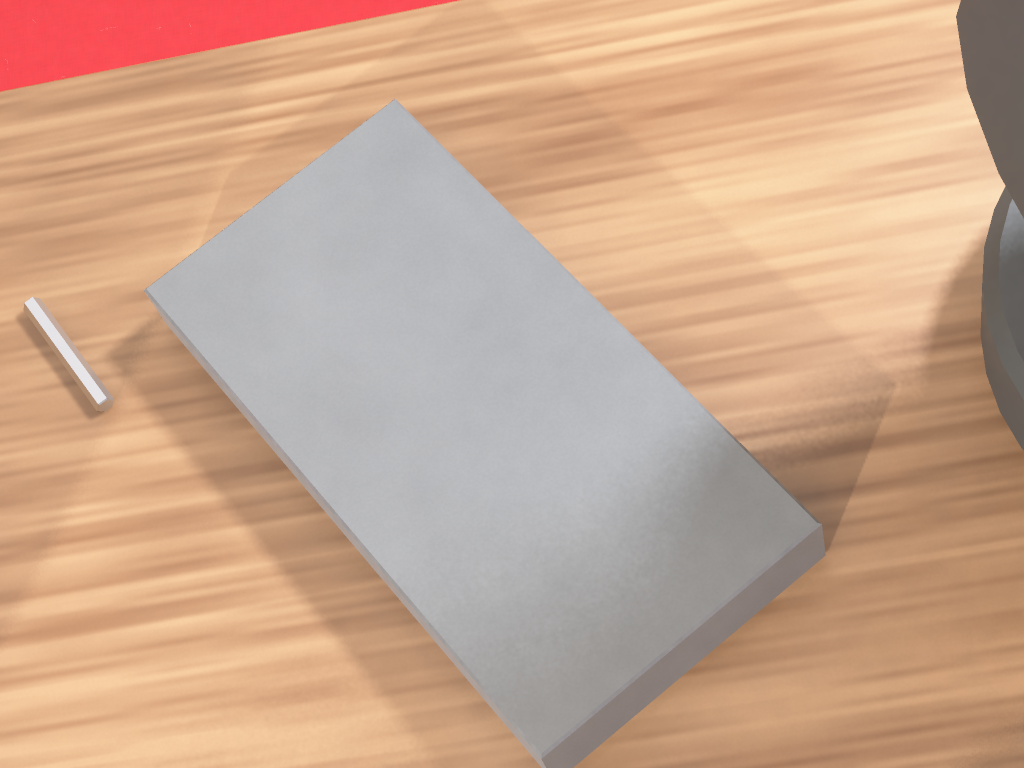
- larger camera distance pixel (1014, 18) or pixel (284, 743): pixel (284, 743)
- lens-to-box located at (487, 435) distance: 0.557 meters
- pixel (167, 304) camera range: 0.594 meters
